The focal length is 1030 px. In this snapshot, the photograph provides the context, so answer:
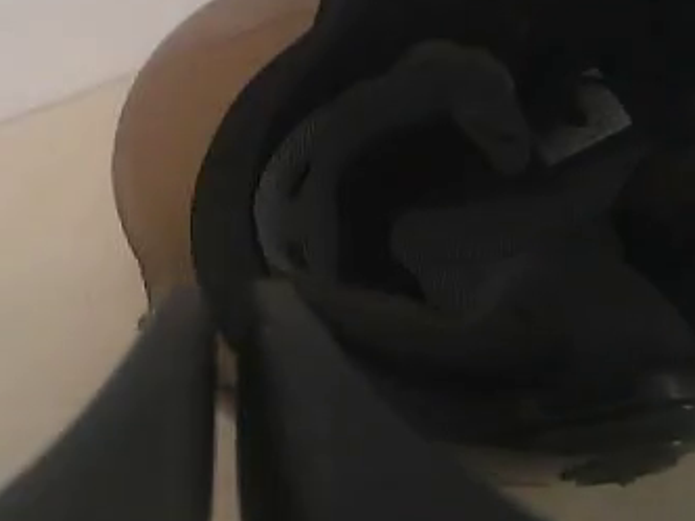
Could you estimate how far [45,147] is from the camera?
1.997 feet

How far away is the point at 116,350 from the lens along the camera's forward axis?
52.0cm

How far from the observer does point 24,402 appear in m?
0.51

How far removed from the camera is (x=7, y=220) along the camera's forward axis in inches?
22.82

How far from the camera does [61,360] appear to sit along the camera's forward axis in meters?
0.52

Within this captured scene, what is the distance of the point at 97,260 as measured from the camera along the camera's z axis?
554mm

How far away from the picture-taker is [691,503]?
0.44 m
